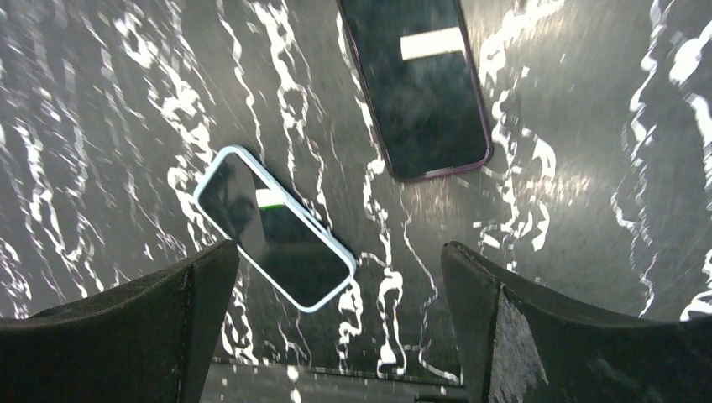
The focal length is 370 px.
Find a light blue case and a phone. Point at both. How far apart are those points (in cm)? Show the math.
Light blue case: at (236, 150), depth ~ 30.5 cm
Phone: at (290, 248), depth ~ 31.6 cm
Offset across the image ~ 9.3 cm
Depth offset = 31.6 - 30.5 = 1.1 cm
Straight-line distance = sqrt(offset across the image**2 + depth offset**2) = sqrt(9.3**2 + 1.1**2) = 9.4 cm
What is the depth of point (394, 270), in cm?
30.3
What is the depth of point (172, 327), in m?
0.096
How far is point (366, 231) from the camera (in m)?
0.300
